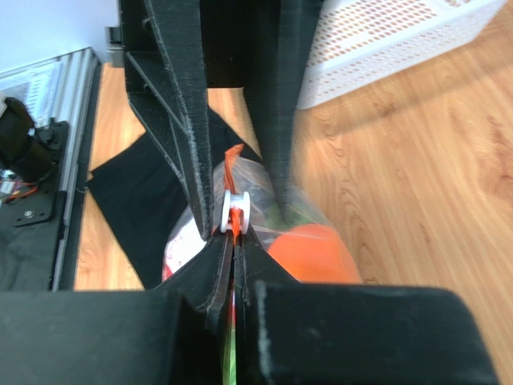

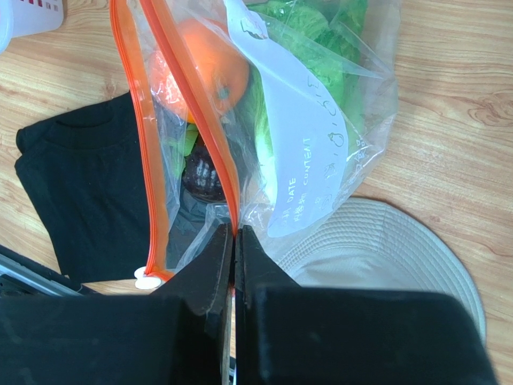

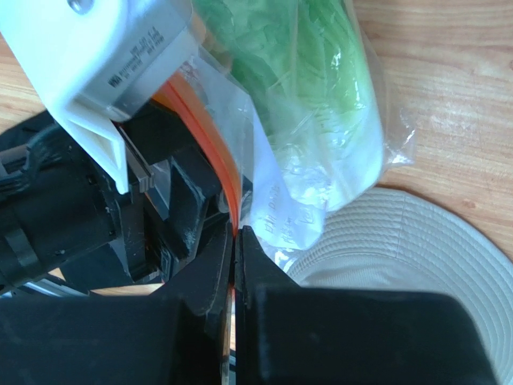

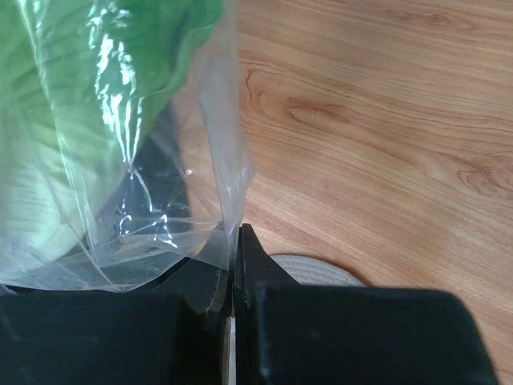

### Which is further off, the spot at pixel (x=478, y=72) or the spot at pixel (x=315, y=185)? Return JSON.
{"value": "spot at pixel (x=315, y=185)"}

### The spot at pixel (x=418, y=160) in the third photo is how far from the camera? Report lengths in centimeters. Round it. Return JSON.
{"value_cm": 26}

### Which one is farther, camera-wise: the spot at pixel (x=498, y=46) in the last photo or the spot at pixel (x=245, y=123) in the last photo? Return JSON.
{"value": "spot at pixel (x=245, y=123) in the last photo"}

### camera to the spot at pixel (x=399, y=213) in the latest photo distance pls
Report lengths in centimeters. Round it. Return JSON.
{"value_cm": 25}

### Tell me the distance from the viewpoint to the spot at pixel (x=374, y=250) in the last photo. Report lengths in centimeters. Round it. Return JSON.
{"value_cm": 26}

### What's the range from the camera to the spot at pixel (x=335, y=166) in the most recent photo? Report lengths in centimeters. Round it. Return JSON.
{"value_cm": 26}

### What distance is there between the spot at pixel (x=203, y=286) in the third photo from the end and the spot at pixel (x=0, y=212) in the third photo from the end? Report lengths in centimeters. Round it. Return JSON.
{"value_cm": 57}

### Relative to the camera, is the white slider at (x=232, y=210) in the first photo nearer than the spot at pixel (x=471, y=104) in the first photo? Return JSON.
{"value": true}

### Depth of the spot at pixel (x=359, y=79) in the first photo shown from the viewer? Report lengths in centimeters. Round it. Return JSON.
{"value_cm": 49}

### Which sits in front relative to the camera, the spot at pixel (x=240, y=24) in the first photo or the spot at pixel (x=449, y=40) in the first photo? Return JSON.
{"value": "spot at pixel (x=240, y=24) in the first photo"}

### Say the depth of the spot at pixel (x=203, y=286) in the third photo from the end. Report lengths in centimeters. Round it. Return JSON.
{"value_cm": 8}

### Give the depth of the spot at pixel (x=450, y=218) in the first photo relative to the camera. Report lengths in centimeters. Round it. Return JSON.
{"value_cm": 40}

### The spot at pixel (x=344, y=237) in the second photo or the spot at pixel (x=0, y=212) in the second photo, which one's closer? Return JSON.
{"value": "spot at pixel (x=344, y=237) in the second photo"}

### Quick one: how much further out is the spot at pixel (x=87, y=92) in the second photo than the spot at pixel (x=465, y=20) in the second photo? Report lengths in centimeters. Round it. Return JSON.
{"value_cm": 12}

